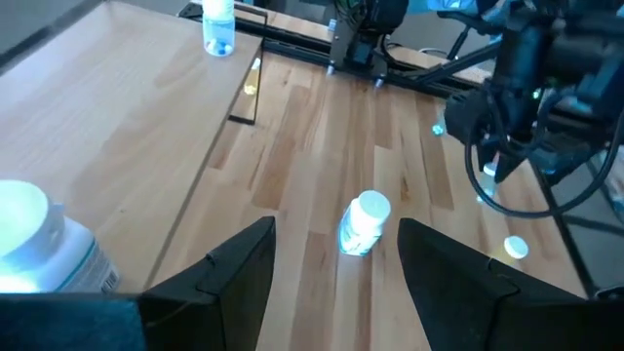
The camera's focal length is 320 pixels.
Q1. Making a two-panel strip of the white bottle seen at (219, 33) and the white cap seen at (517, 248) arranged as they are in the photo, which panel goes on the right, the white cap seen at (517, 248) or the white bottle seen at (219, 33)?
A1. The white cap.

Q2. To crop this photo so the white-capped bottle seen at (361, 228) is cut out but the white cap seen at (517, 248) stays in, which side should be trimmed: left or right?
A2. Left.

Q3. Discarding the one that sits lower in the picture, which of the white-capped bottle seen at (361, 228) or the white bottle seen at (219, 33) is kept?
A3. The white bottle.

Q4. With y measured upward from the image's bottom edge, is the y of the white-capped bottle seen at (361, 228) less than the y of the white bottle seen at (219, 33)?
A4. Yes.

Q5. If this photo were flipped horizontally, left to right, would the white bottle seen at (219, 33) be on the right or left side of the white-capped bottle seen at (361, 228)?
A5. Right.

